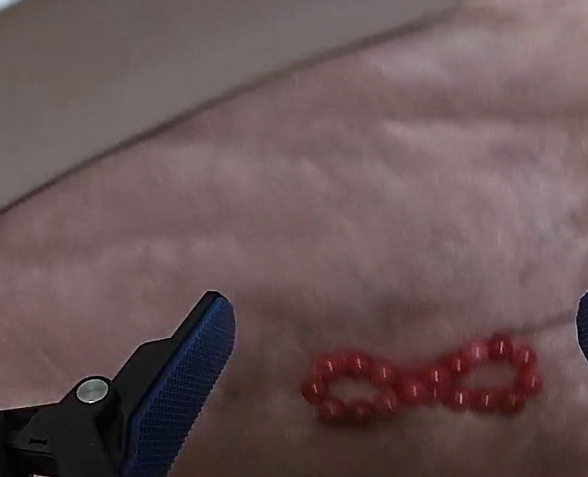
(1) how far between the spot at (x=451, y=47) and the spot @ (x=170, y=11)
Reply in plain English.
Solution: Straight-line distance, the spot at (x=451, y=47) to the spot @ (x=170, y=11): 144 millimetres.
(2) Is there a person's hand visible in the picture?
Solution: No, there is no person's hand in view.
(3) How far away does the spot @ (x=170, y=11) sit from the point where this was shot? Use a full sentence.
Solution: Relative to the camera, the spot @ (x=170, y=11) sits at a depth of 151 millimetres.
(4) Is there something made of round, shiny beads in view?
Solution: Yes, there is a loop of round, shiny beads lying on the soft surface.
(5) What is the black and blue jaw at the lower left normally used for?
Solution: It is part of a gripper, which is used for grasping and picking up objects.
